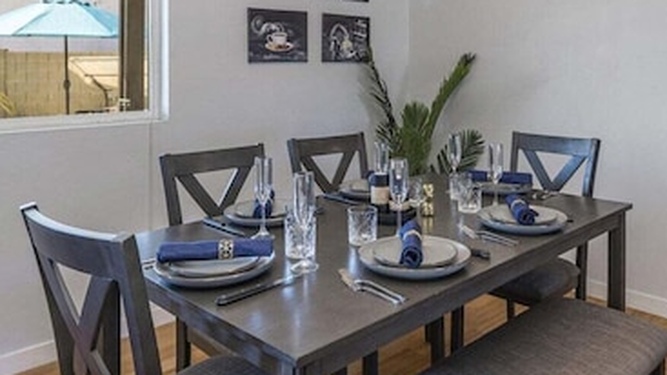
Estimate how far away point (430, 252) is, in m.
1.674
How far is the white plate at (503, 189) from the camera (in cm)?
249.4
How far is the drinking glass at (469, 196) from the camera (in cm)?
222.1
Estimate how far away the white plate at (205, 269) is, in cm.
146.5
